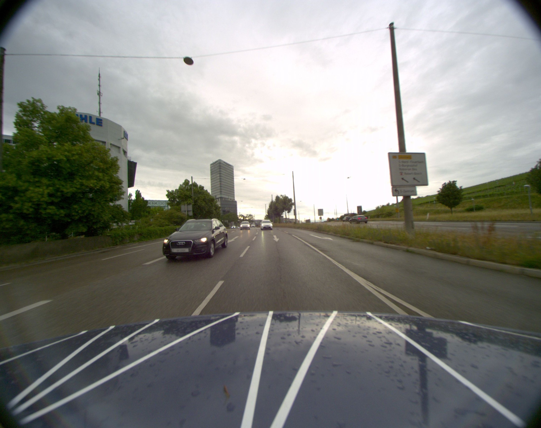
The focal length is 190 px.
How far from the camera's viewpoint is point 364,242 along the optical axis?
11104 millimetres

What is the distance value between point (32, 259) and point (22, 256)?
0.42 metres

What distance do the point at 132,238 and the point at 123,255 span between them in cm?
632

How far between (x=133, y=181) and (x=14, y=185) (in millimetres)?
66168

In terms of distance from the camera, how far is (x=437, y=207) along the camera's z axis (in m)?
65.7

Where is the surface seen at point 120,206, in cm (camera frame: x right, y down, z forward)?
(-1291, -80, 1620)

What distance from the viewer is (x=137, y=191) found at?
64416mm

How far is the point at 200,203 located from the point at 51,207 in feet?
92.9

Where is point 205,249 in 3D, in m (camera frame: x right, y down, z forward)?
(-2.46, 1.23, 7.09)

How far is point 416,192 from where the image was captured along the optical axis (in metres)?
9.90

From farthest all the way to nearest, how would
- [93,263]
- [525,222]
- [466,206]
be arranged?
[466,206] > [525,222] > [93,263]

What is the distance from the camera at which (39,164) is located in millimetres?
10081

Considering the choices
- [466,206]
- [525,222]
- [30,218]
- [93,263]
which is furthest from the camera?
[466,206]

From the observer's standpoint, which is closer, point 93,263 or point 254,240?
point 93,263

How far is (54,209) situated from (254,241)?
37.3 feet

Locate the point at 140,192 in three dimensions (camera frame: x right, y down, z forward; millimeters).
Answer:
(-44415, -7898, 64599)

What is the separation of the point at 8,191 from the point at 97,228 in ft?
19.2

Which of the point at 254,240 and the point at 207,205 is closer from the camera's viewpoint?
the point at 254,240

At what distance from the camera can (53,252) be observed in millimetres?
10151

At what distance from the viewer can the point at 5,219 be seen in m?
8.92

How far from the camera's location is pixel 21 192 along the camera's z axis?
9.44 m

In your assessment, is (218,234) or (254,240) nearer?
(218,234)

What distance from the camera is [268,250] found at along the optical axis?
996cm
